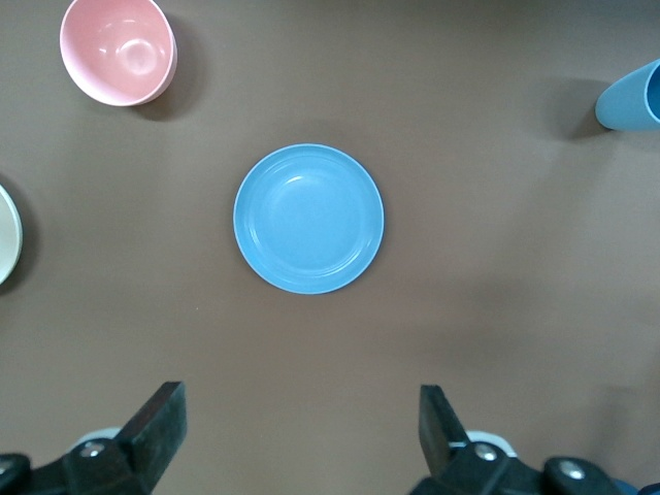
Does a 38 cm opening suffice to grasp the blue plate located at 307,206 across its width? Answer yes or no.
Yes.
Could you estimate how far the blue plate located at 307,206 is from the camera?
54.4 cm.
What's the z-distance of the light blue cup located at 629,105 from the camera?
45.7 cm.
